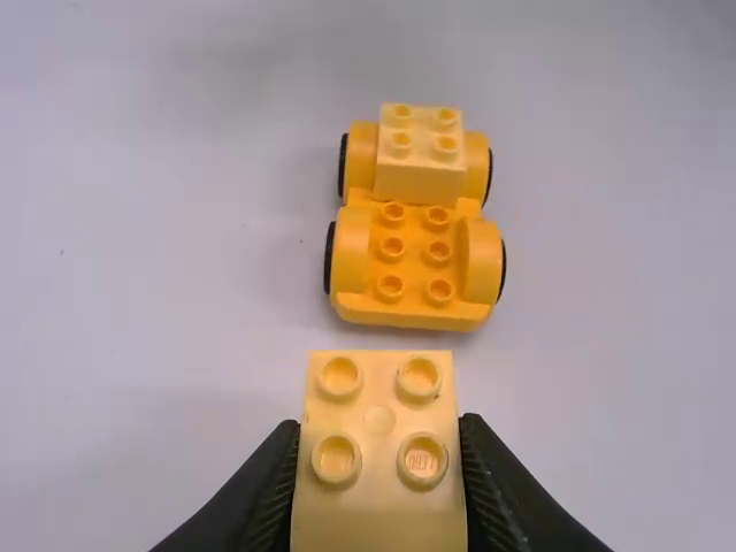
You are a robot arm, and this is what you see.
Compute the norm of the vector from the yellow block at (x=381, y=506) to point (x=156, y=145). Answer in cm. Somewhere around 19 cm.
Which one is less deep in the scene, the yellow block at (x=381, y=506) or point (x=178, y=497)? The yellow block at (x=381, y=506) is nearer.
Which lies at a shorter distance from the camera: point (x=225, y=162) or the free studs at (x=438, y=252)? The free studs at (x=438, y=252) is nearer.
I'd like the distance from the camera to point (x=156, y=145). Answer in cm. About 21 cm from the camera.
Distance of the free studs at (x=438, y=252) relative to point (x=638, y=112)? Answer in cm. approx 17 cm
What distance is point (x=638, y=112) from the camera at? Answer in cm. That's 25 cm.
